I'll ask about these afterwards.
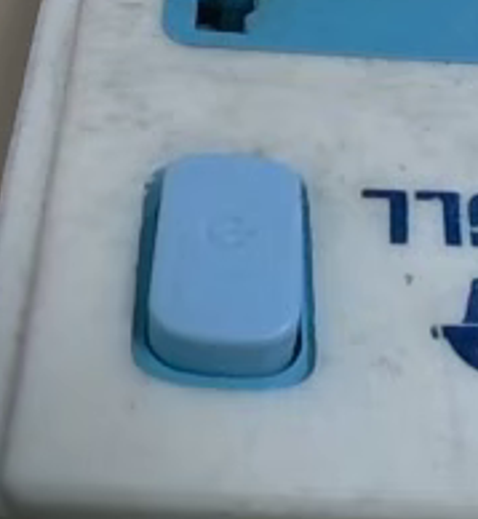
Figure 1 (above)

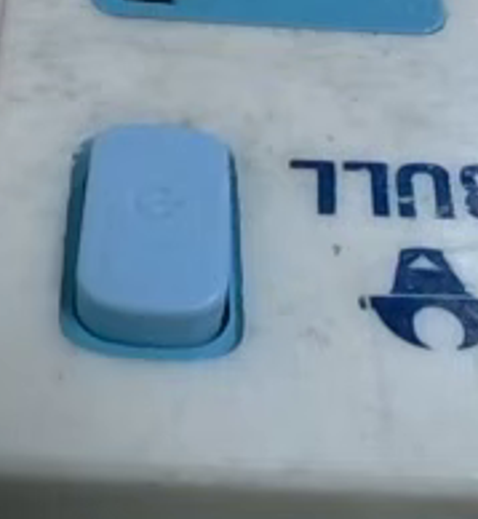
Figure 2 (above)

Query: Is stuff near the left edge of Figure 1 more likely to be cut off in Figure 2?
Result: yes
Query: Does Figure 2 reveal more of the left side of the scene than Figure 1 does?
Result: no
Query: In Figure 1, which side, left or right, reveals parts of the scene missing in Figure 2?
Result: left
